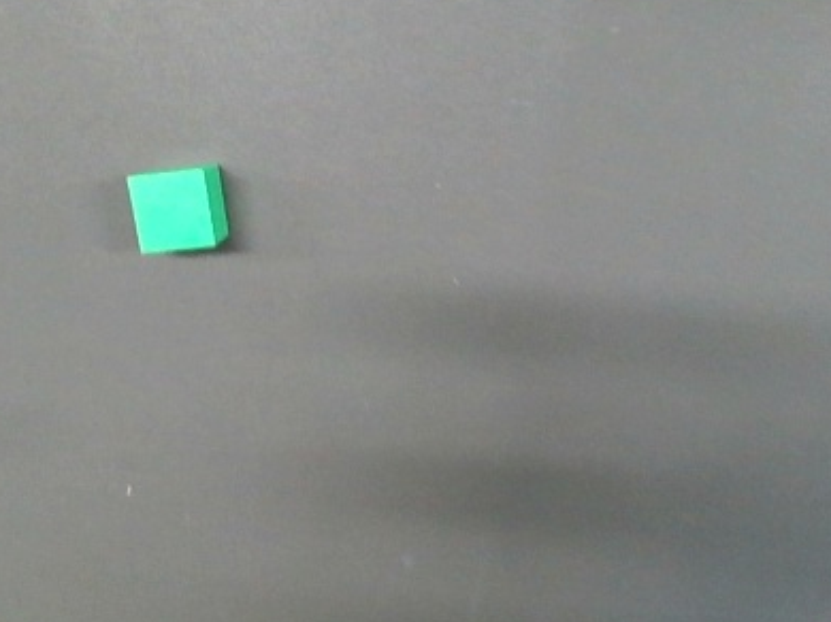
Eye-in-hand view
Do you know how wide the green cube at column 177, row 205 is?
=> I'd say 4.2 cm.
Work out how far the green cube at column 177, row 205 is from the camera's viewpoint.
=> It's about 37.3 cm away.
